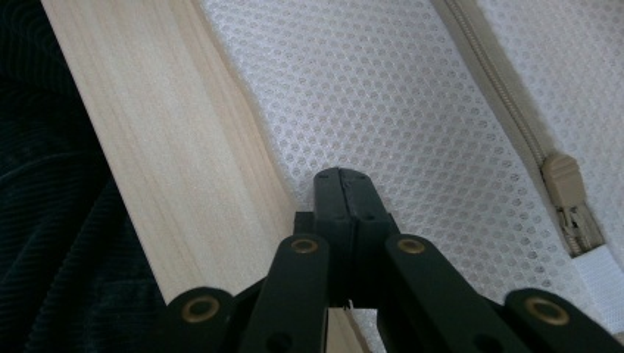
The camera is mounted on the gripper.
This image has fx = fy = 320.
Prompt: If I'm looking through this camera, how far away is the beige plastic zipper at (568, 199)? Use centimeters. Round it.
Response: 11 cm.

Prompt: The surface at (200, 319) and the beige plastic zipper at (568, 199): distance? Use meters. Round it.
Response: 0.12 m.

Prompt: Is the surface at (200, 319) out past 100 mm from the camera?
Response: No.

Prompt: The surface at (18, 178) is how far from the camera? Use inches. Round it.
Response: 6 in.

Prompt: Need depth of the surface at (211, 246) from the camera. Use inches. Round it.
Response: 4 in.

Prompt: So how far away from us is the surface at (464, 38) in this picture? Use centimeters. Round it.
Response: 12 cm.

